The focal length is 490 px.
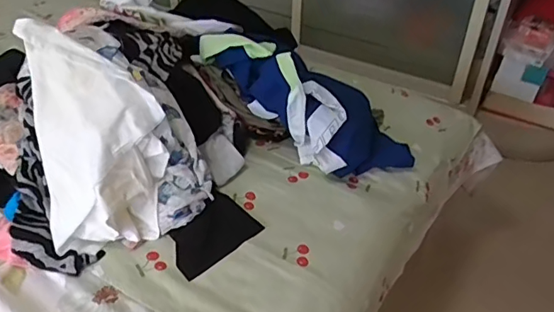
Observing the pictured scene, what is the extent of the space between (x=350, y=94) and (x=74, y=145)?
1.694 feet

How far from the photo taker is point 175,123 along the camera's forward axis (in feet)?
2.762

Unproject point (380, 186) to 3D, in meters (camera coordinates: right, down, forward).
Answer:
(0.201, 0.059, 0.948)

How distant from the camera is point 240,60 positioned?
0.940m

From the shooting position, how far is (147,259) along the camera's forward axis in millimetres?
768

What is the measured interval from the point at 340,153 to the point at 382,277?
0.754 ft

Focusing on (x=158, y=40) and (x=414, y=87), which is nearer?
(x=158, y=40)

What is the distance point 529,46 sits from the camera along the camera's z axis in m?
1.780

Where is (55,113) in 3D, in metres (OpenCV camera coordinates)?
(-0.347, -0.066, 0.765)

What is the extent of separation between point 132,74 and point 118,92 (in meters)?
0.046

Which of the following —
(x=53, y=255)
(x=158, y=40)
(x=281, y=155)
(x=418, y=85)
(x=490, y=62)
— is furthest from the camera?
(x=418, y=85)

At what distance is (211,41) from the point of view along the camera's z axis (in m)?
0.959

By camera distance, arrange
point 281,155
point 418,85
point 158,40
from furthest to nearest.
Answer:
1. point 418,85
2. point 281,155
3. point 158,40

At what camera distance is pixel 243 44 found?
928mm

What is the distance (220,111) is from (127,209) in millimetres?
276

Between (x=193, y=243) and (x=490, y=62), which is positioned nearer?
(x=193, y=243)

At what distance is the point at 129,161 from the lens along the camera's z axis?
0.770m

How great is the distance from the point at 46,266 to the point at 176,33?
0.521 m

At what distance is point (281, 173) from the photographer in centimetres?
94.8

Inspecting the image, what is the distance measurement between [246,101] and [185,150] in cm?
17.3

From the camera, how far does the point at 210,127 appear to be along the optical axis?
3.091ft

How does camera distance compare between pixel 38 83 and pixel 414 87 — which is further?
pixel 414 87

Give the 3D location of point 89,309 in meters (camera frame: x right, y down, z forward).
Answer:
(-0.262, 0.214, 0.681)
